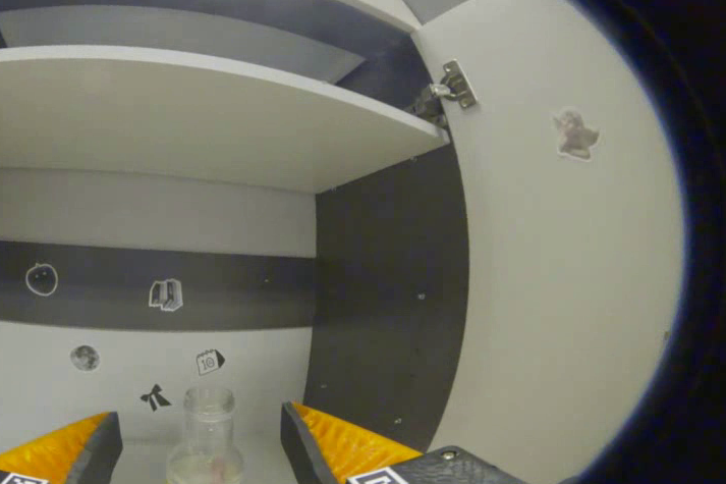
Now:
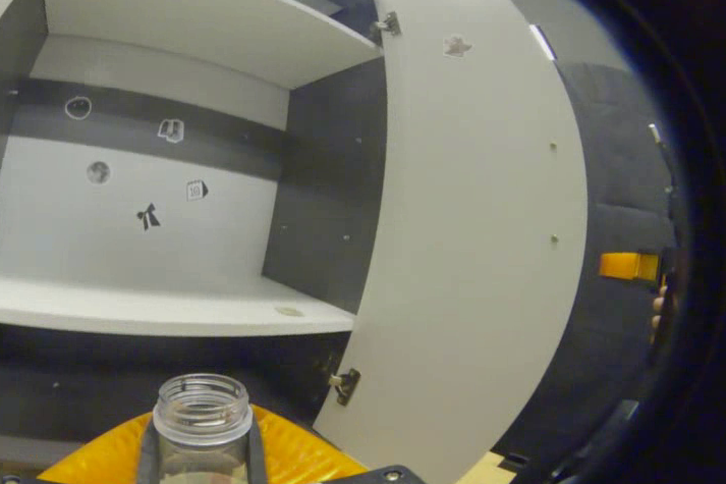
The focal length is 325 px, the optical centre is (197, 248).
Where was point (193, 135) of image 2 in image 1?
[195, 296]
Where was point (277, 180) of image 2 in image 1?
[311, 325]
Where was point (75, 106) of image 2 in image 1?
[38, 278]
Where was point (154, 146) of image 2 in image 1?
[147, 318]
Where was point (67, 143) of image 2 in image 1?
[41, 325]
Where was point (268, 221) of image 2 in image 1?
[303, 377]
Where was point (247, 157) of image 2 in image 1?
[269, 307]
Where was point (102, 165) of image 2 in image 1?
[88, 349]
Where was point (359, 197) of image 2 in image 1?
[418, 381]
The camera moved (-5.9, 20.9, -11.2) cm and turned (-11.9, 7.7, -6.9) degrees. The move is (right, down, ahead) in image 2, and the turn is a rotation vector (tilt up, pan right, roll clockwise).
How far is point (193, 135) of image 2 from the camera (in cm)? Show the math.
Same point in image 1: (195, 296)
Lens distortion: too large to triangulate
Depth by eye ~ 56.1 cm
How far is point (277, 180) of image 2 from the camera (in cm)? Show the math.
Same point in image 1: (311, 325)
Lens distortion: too large to triangulate
Depth by eye ~ 64.0 cm
